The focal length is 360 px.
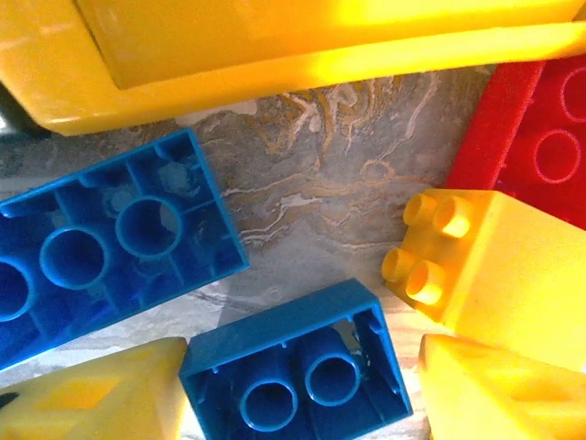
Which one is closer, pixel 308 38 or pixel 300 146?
pixel 308 38

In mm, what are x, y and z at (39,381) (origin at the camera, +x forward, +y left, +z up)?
(68, 49, -31)

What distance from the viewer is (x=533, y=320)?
0.258 feet

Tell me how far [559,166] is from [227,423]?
0.103m

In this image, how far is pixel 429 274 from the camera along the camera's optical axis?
0.080 meters

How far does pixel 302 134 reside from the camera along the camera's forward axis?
0.325ft

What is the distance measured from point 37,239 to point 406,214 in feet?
0.314

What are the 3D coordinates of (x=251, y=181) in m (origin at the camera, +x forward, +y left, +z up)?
(0.098, 0.013, 0.011)

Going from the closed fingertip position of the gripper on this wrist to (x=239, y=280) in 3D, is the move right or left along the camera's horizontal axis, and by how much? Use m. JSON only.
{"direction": "left", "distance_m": 0.018}

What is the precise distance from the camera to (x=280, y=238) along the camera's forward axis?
0.101 m

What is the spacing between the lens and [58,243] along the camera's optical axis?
0.073 meters

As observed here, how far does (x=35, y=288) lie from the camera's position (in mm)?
72

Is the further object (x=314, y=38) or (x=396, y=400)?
(x=396, y=400)

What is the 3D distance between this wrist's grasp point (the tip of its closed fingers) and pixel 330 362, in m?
0.008

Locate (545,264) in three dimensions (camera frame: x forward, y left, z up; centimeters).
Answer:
(7.8, -5.4, -1.0)

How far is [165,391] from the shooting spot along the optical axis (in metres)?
0.076

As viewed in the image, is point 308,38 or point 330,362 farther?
point 330,362

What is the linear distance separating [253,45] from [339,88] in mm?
44

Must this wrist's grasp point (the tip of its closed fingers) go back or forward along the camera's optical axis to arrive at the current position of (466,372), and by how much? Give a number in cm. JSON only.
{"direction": "back", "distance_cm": 2.5}

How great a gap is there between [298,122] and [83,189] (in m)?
0.056

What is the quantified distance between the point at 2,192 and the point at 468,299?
11.5cm

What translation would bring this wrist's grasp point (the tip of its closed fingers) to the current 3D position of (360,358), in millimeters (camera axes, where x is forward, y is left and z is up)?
(8, -16, -4)

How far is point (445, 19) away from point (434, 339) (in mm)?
67

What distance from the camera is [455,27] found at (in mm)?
66

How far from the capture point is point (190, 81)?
0.198 ft
